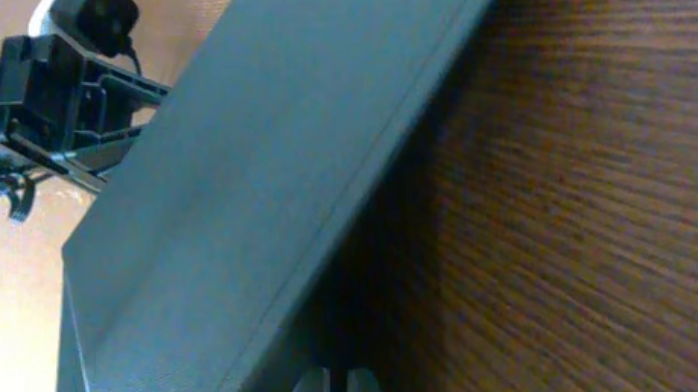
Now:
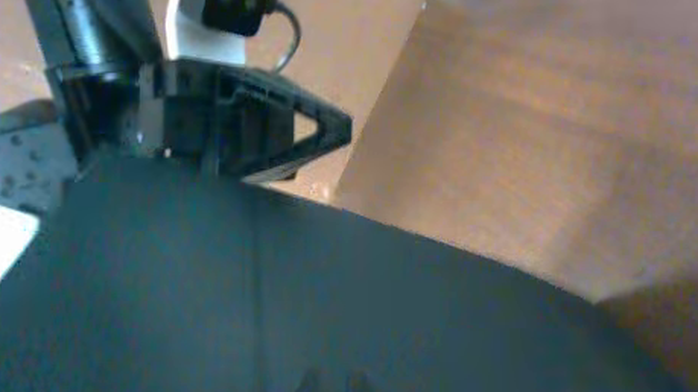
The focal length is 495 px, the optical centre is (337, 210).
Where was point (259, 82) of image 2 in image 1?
moved
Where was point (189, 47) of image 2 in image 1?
moved
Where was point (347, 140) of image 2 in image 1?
moved
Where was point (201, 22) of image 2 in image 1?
moved
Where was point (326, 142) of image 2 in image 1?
moved
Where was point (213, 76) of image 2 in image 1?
moved
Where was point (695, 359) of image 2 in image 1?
hidden
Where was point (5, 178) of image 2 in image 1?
out of view
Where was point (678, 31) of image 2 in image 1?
out of view
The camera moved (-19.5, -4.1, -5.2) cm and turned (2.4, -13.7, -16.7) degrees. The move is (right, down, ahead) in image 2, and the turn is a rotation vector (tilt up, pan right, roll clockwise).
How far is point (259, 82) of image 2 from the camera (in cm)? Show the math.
Same point in image 1: it moved, so can't triangulate
Depth: about 25.8 cm
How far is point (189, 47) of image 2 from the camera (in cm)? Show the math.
Same point in image 1: it moved, so can't triangulate
Depth: about 27.6 cm
